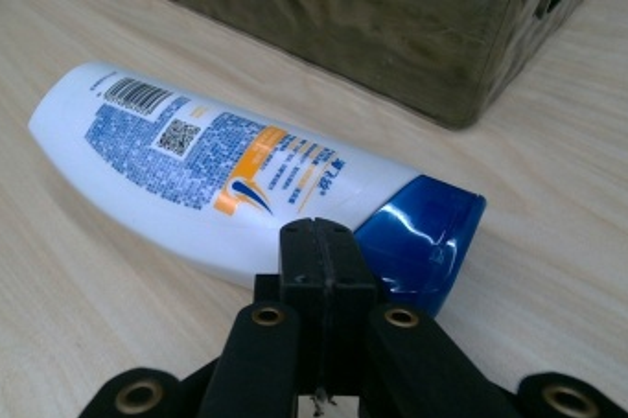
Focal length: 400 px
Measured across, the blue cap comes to 2.3 cm.
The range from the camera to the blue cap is 9.1 cm.
